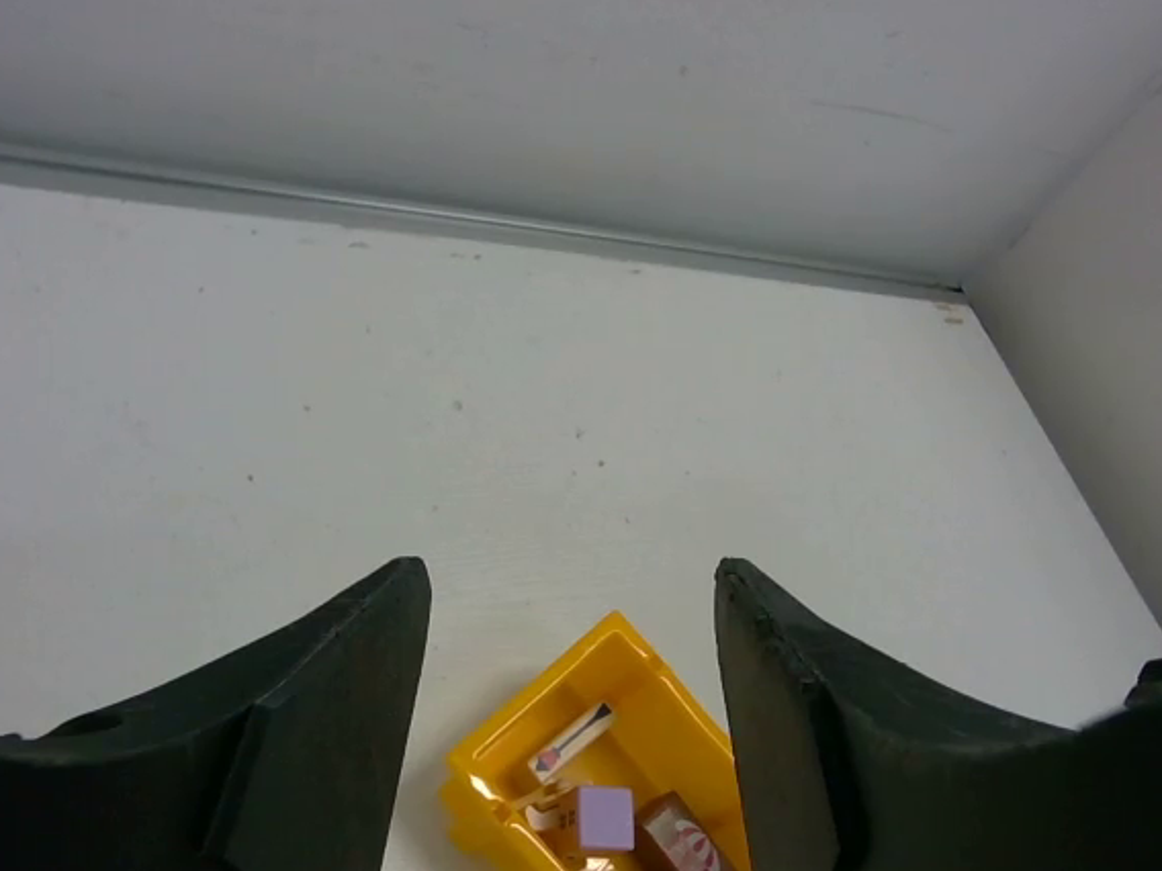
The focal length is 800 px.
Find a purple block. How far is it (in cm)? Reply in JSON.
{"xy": [604, 810], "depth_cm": 39.2}
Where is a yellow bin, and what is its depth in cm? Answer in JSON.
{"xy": [663, 745], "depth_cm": 42.2}
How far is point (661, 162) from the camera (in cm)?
66.9
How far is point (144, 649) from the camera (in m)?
0.375
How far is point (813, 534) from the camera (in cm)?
57.7
